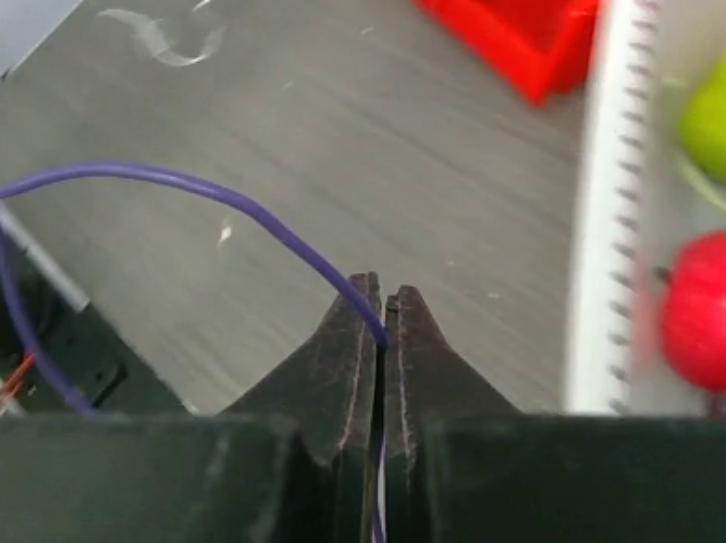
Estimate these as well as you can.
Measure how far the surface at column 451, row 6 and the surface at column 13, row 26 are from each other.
Approximately 48.0 cm.
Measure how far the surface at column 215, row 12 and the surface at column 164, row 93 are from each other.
Approximately 8.5 cm.
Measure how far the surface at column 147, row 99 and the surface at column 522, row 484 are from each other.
Approximately 60.9 cm.
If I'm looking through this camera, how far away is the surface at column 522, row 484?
Approximately 3.3 cm.
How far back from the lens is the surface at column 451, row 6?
Approximately 47.2 cm.
